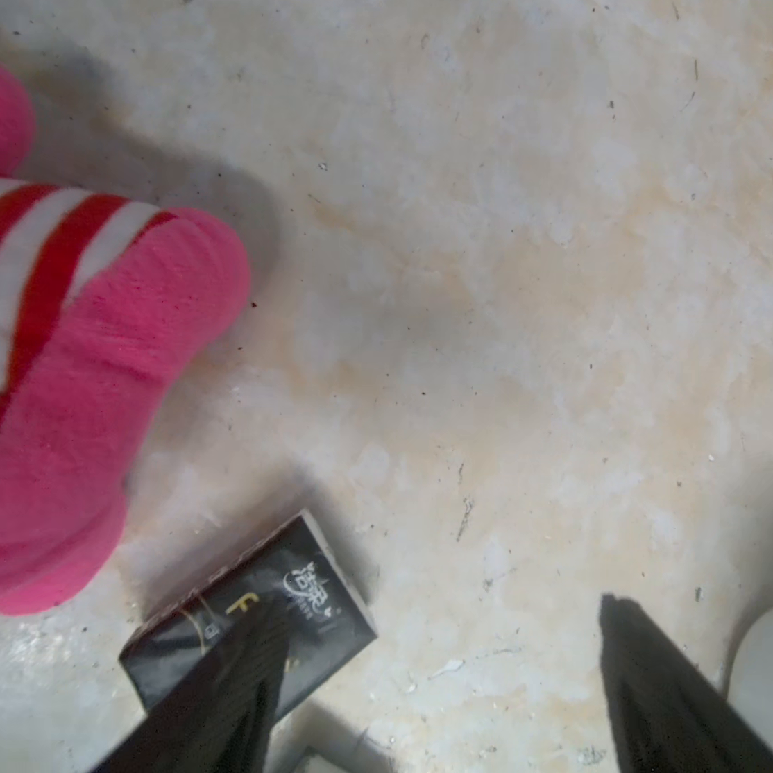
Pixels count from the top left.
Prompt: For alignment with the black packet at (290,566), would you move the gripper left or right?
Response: left

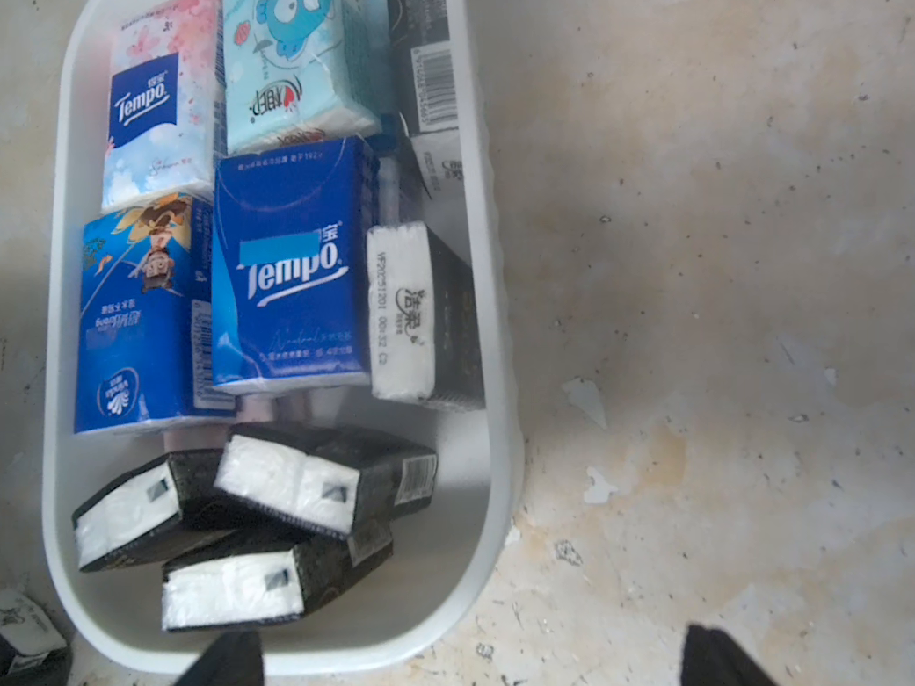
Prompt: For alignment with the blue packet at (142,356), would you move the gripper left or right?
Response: left

